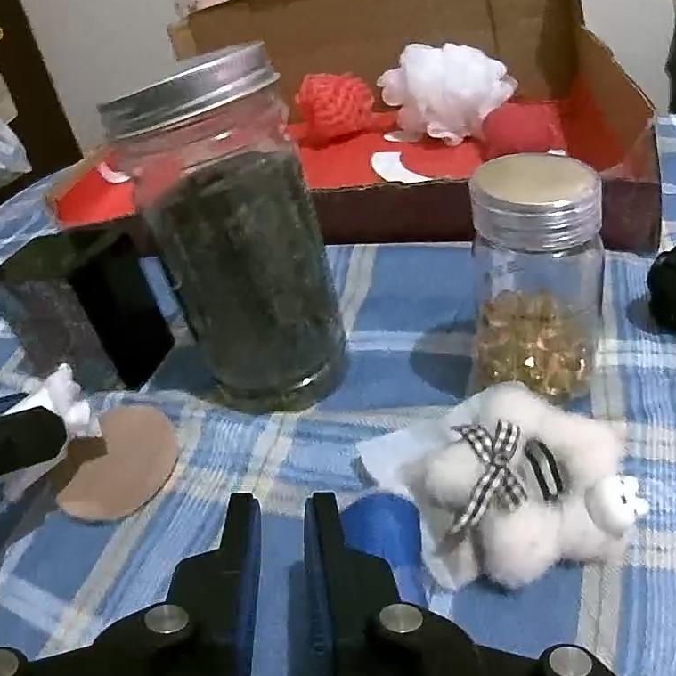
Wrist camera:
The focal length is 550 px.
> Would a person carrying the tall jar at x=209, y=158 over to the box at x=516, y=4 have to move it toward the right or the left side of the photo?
right
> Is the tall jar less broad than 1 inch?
No
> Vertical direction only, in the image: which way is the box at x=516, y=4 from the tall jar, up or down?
up
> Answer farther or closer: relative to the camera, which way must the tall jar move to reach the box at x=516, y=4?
farther
